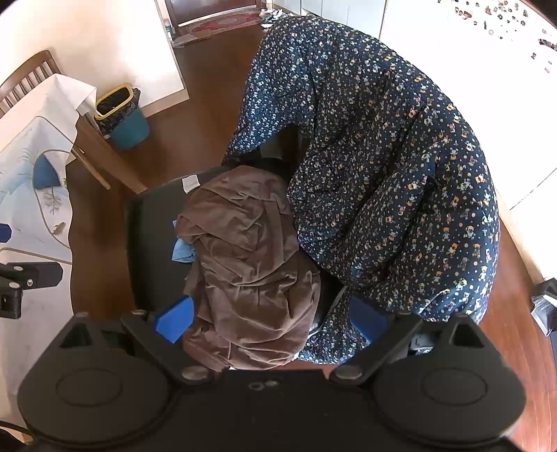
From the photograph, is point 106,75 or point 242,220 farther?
point 106,75

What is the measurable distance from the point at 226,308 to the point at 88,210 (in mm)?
1200

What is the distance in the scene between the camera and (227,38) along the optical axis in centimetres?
171.9

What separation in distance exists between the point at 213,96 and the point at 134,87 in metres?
0.478

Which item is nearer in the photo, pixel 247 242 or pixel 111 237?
pixel 247 242

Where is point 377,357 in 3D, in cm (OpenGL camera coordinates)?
(2.6, -3.1, -6.3)

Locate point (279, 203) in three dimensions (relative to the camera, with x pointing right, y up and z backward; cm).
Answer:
(-0.2, 5.9, -38.8)

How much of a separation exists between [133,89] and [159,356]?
1463 mm

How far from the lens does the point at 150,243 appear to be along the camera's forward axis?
465 mm

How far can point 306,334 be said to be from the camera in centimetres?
36.4

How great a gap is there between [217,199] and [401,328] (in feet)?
1.261

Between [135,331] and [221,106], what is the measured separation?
1.487 m

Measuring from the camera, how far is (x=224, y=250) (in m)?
0.389

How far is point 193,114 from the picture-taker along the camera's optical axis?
1.285 m

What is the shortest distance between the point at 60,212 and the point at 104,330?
1.196 feet

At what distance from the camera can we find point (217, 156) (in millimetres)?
1153

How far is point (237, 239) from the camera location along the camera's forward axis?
0.392 metres

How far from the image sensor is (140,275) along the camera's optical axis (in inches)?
17.89

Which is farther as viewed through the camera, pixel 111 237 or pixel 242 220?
pixel 111 237

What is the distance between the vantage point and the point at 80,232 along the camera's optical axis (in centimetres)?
105.4

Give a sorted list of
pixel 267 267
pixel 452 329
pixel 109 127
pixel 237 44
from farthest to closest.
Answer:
1. pixel 237 44
2. pixel 109 127
3. pixel 267 267
4. pixel 452 329

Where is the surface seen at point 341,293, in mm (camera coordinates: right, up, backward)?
(84, -70, -353)

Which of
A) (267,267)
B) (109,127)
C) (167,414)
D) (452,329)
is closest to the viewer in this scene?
(167,414)
